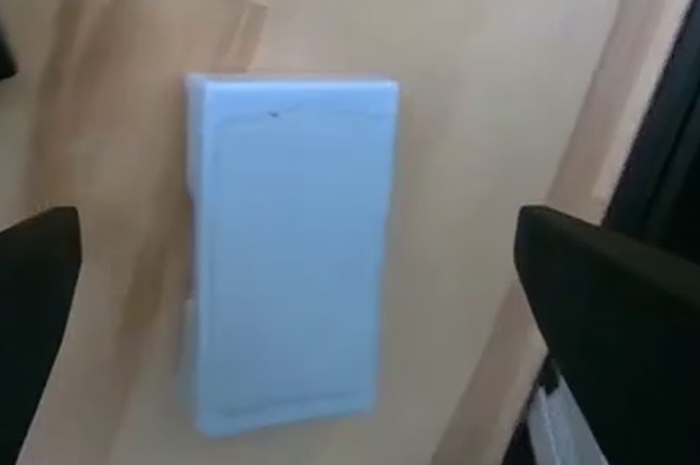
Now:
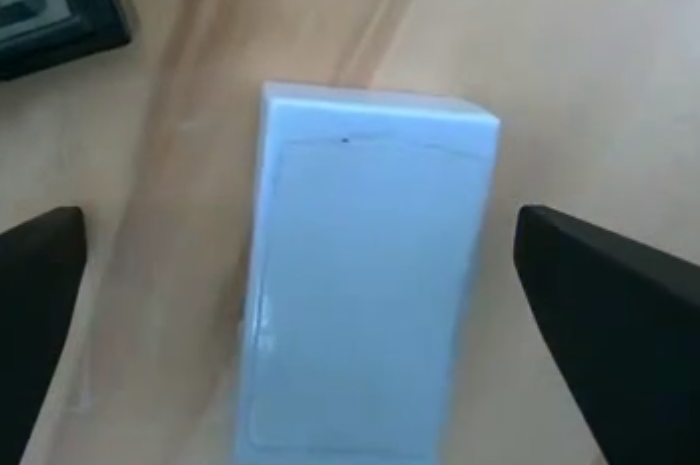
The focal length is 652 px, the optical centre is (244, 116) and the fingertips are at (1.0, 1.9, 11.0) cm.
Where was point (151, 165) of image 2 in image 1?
[41, 191]
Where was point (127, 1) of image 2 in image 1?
[5, 33]
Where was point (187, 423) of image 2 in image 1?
[114, 419]
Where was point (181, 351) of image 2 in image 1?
[95, 360]
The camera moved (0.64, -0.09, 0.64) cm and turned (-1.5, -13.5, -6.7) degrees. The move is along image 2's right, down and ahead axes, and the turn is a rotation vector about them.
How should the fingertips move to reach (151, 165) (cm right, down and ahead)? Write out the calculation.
Same point in image 1: (41, 191)
Lens distortion: small
With the camera's turn undone = (41, 191) rotated by (1.5, 13.5, 6.7) degrees = (195, 156)
Shift in x = 195 − 151 = 44 px
Pixels from centre = 195 − 244 = -49 px
Depth = (focal length × move right − pixels from centre × move ahead) / shift = (652 × 0.64 − (-49) × 0.64) / 44 = (417.28 − (-31.36)) / 44 = 448.64 / 44 = 10.2 cm
Right of the camera = (x − centre x) × depth / focal length = (151 − 244) × 10.2 / 652 = -1.5 cm
Down from the camera = (y − centre y) × depth / focal length = (165 − 116) × 10.2 / 652 = 0.8 cm
Offset = (right, down, depth) − fingertips = (-1.5, 0.8, 10.2) − (1.0, 1.9, 11.0) = (-2.5, -1.1, -0.8) cm
Between the fingers? maybe
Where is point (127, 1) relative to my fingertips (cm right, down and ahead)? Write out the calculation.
Same point in image 1: (5, 33)
Lens distortion: small
With the camera's turn undone = (5, 33) rotated by (1.5, 13.5, 6.7) degrees = (179, 3)
Shift in x = 179 − 127 = 52 px
Pixels from centre = 179 − 244 = -65 px
Depth = (focal length × move right − pixels from centre × move ahead) / shift = (652 × 0.64 − (-65) × 0.64) / 52 = (417.28 − (-41.6)) / 52 = 458.88 / 52 = 8.8 cm
Right of the camera = (x − centre x) × depth / focal length = (127 − 244) × 8.8 / 652 = -1.6 cm
Down from the camera = (y − centre y) × depth / focal length = (1 − 116) × 8.8 / 652 = -1.6 cm
Offset = (right, down, depth) − fingertips = (-1.6, -1.6, 8.8) − (1.0, 1.9, 11.0) = (-2.6, -3.5, -2.2) cm
Between the fingers? no
